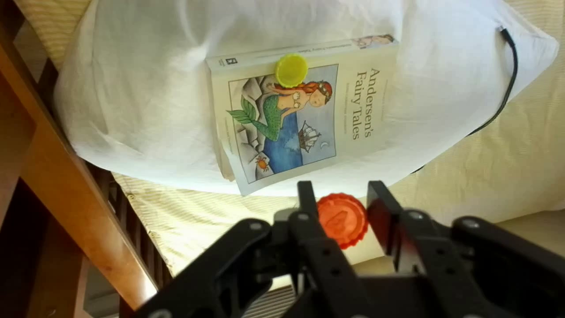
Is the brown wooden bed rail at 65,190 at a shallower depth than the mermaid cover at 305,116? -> Nope.
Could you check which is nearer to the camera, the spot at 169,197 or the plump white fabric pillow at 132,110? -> plump white fabric pillow at 132,110
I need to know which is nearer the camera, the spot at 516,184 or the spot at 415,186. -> spot at 415,186
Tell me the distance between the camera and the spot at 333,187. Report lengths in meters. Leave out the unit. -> 0.483
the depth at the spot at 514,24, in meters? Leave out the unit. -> 0.469
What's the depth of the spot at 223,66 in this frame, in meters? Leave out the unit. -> 0.277
